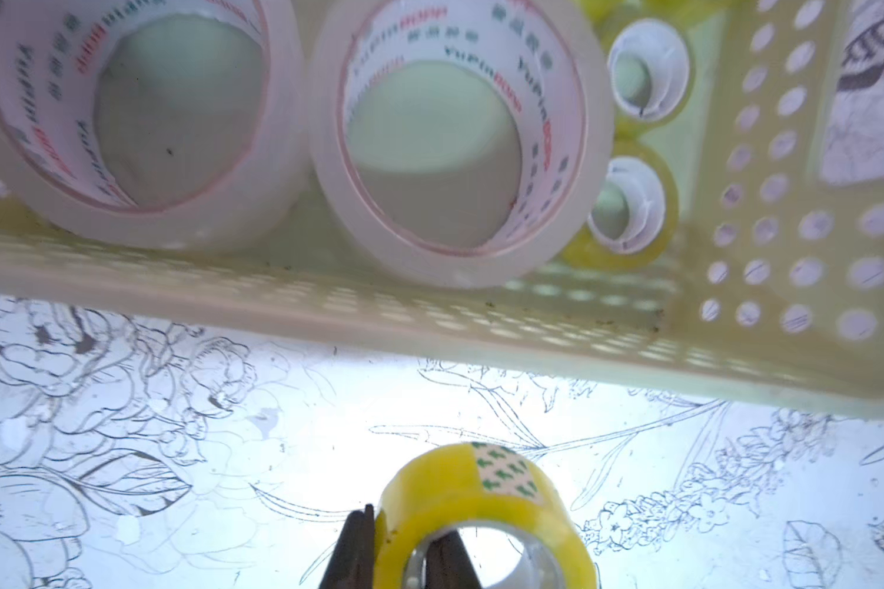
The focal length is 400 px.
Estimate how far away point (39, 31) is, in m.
0.126
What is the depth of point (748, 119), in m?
0.154
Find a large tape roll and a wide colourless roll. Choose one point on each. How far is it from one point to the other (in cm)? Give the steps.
Large tape roll: pixel (489, 19), depth ~ 13.4 cm
Wide colourless roll: pixel (38, 25), depth ~ 12.6 cm
Gap across the image ~ 14.6 cm
Depth gap = 13.4 - 12.6 = 0.8 cm
Distance = sqrt(gap across the image**2 + depth gap**2) = sqrt(14.6**2 + 0.8**2) = 14.6 cm
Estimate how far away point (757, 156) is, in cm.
14.8
